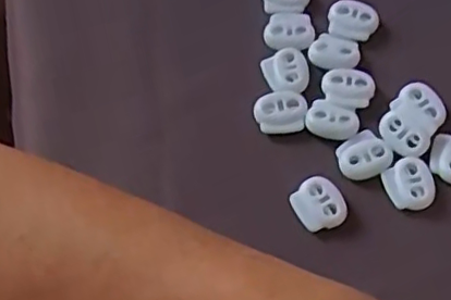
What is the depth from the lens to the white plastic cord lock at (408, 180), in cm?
27.0
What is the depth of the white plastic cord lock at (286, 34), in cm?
30.1
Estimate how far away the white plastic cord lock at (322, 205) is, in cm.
26.8
